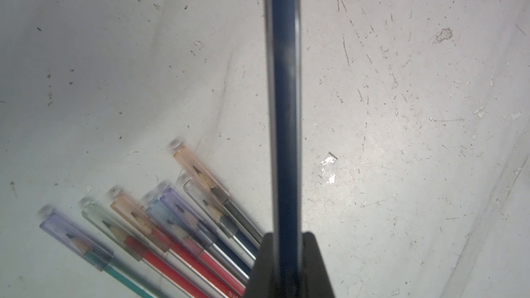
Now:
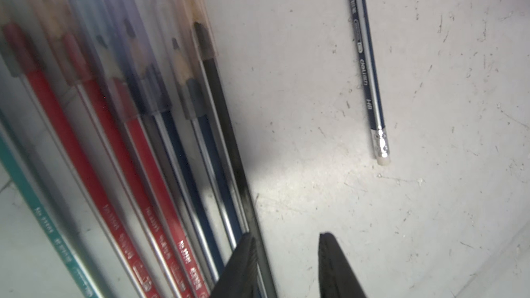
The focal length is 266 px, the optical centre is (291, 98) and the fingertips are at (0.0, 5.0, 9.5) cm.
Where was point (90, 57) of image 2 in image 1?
[168, 233]
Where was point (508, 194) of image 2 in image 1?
[469, 170]
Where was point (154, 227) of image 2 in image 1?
out of view
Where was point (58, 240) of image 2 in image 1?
out of view
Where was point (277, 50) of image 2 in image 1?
[262, 172]
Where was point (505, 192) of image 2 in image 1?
[466, 170]
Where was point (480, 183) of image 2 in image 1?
[442, 174]
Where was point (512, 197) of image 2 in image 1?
[474, 171]
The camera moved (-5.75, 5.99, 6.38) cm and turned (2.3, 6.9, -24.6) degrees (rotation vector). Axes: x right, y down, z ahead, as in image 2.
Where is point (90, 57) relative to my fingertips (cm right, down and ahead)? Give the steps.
Same point in image 1: (168, 233)
Lens distortion: small, but non-square pixels can throw off triangulation
Depth by eye ≈ 10.4 cm
Right of the camera = (x − centre x) × depth / focal length = (90 − 291) × 10.4 / 266 = -7.9 cm
Down from the camera = (y − centre y) × depth / focal length = (57 − 98) × 10.4 / 266 = -1.6 cm
Offset = (right, down, depth) − fingertips = (-7.9, -1.6, 10.4) − (0.0, 5.0, 9.5) = (-7.9, -6.6, 0.9) cm
Between the fingers? no
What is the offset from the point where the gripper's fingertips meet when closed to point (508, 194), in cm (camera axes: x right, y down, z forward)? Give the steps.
Same point in image 1: (469, 170)
Lens distortion: small
With the camera's turn undone = (469, 170) rotated by (-2.3, -6.9, 24.6) degrees = (384, 235)
Disparity in x = 384 − 508 = -124 px
Pixels from centre = 384 − 291 = 93 px
Depth = (focal length × move right − pixels from centre × move ahead) / disparity = (266 × (-5.75) − 93 × 6.38) / (-124) = (-1529.5 − 593.34) / (-124) = -2122.84 / (-124) = 17.1 cm
Right of the camera ≈ 14.0 cm
Down from the camera ≈ 5.8 cm
Offset = (right, down, depth) − fingertips = (14.0, 5.8, 17.1) − (0.0, 5.0, 9.5) = (14.0, 0.8, 7.6) cm
Between the fingers? no
